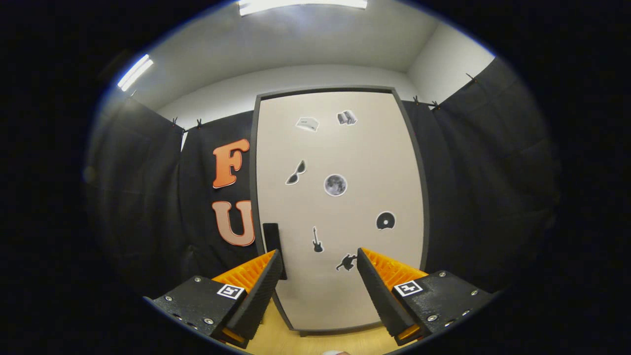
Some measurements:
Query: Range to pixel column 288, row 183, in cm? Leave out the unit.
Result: 31.7
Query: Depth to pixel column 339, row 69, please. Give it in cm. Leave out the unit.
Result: 147.0
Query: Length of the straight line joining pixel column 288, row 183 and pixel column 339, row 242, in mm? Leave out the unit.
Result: 169
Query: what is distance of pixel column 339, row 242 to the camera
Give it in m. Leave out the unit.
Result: 0.296
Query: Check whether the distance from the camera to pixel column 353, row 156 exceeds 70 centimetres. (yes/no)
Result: No
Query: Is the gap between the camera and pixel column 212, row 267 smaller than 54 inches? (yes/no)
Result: Yes
